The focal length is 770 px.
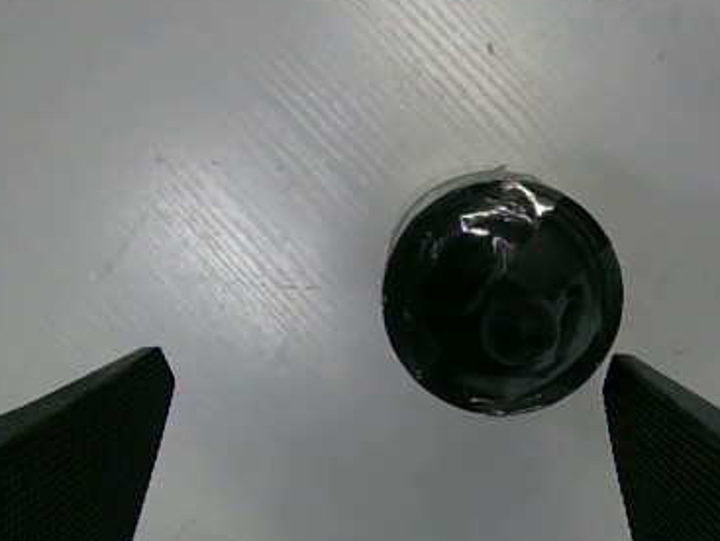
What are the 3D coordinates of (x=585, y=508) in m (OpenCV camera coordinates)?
(0.092, 0.097, 0.306)

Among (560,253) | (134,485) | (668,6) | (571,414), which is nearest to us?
(134,485)

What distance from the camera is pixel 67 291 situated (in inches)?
12.25

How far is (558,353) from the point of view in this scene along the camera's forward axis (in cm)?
17.8

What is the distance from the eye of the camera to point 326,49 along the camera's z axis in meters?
0.289

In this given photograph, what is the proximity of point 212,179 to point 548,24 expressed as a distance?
0.139m

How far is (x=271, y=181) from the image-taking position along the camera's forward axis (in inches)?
11.72

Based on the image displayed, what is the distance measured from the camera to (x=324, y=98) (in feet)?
0.957

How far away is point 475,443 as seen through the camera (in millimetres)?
306

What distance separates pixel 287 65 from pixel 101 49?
7.1cm

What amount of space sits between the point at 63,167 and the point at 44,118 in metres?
0.020

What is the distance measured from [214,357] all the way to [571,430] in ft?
0.477

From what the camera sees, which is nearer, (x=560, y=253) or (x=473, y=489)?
(x=560, y=253)

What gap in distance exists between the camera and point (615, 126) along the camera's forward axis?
11.17 inches

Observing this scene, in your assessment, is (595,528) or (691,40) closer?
(691,40)

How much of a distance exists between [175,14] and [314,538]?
21.4 centimetres

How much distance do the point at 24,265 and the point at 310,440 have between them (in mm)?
133

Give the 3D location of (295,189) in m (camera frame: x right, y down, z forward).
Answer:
(-0.024, -0.031, 0.297)

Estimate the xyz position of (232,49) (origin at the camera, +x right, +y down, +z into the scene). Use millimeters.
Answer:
(-48, -83, 292)

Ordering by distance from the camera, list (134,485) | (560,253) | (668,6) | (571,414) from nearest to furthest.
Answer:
(134,485) → (560,253) → (668,6) → (571,414)

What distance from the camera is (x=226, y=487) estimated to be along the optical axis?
318mm

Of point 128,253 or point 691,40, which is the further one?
point 128,253

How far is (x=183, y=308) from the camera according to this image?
1.010 feet
